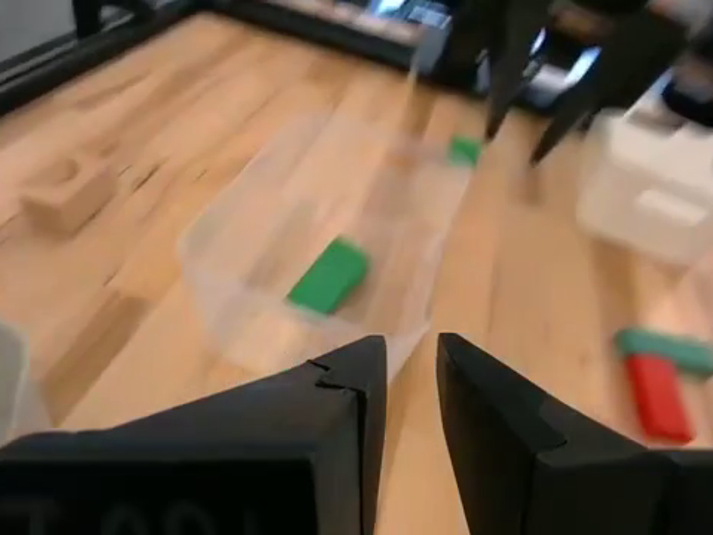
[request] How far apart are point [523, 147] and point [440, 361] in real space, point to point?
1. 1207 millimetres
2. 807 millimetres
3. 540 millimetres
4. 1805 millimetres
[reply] 3.
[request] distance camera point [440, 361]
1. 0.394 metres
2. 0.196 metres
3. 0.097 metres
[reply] 3.
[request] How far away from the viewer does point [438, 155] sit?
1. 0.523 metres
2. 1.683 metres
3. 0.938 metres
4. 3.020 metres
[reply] 1.
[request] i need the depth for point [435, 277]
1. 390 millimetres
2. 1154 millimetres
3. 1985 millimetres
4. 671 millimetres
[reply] 1.
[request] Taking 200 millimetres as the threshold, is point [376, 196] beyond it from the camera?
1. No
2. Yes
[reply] 2.
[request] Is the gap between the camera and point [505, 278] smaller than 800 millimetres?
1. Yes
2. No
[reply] 1.
